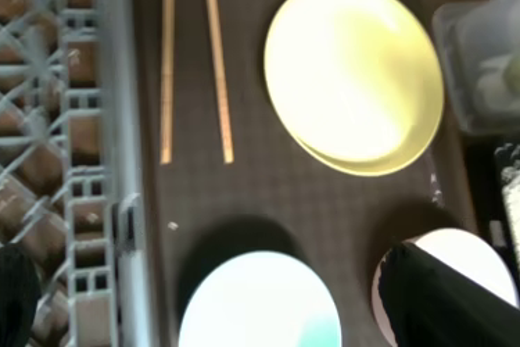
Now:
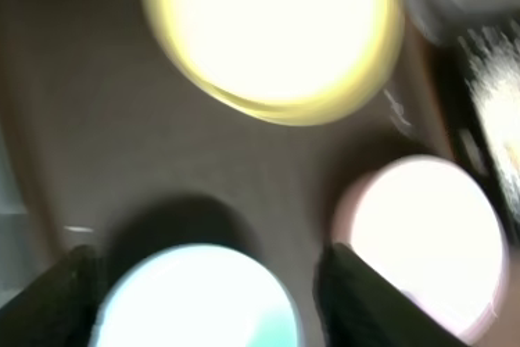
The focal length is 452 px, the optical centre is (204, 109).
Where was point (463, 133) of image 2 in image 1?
[493, 225]
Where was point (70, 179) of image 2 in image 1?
[176, 183]
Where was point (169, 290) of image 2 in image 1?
[235, 293]
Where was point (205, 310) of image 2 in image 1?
[260, 318]
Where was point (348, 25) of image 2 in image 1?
[407, 112]
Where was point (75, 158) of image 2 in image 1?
[183, 168]
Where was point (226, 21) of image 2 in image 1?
[313, 89]
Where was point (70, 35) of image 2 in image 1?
[197, 74]
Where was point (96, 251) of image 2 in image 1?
[184, 246]
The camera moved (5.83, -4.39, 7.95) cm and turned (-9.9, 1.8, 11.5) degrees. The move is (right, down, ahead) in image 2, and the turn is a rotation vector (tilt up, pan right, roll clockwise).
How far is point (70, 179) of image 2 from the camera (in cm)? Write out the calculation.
Match in image 1: (176, 183)
Lens distortion: small
Corrected for the turn = (176, 183) rotated by (9.9, -1.8, -11.5) degrees = (170, 110)
Shift in x = 170 − 70 = 100 px
Pixels from centre = 170 − 204 = -34 px
Depth = (focal length × move right − pixels from centre × move ahead) / shift = (452 × 5.83 − (-34) × 7.95) / 100 = (2635.16 − (-270.3)) / 100 = 2905.46 / 100 = 29.1 cm
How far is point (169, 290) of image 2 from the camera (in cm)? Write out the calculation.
Match in image 1: (235, 293)
Lens distortion: small
Corrected for the turn = (235, 293) rotated by (9.9, -1.8, -11.5) degrees = (246, 199)
Shift in y = 199 − 290 = -91 px
Pixels from centre = 199 − 109 = 90 px
Depth = (focal length × move down − pixels from centre × move ahead) / shift = (452 × (-4.39) − 90 × 7.95) / (-91) = (-1984.28 − 715.5) / (-91) = -2699.78 / (-91) = 29.7 cm
